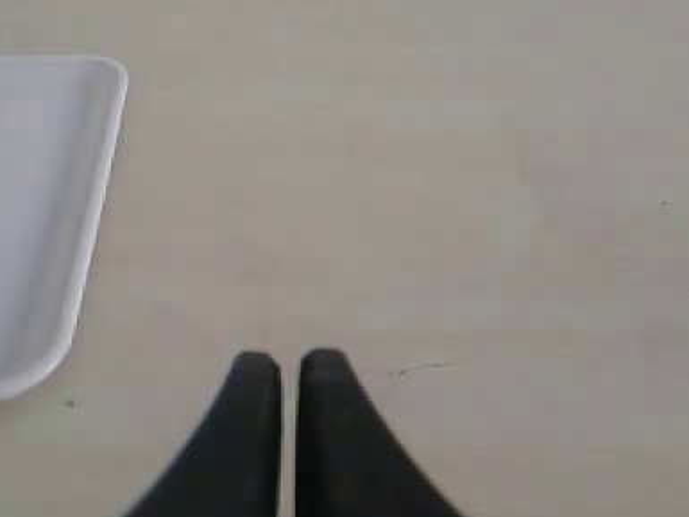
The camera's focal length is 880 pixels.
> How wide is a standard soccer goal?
A standard soccer goal is 7.32 metres wide.
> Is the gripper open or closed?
Nearly closed, with a narrow gap
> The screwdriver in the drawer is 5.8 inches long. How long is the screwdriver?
The screwdriver is 5.8 inches long.
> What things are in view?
A white tray, a pale tabletop, dark gripper fingers
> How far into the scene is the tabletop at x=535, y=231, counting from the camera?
0.410 m
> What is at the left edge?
A white tray with rounded corners
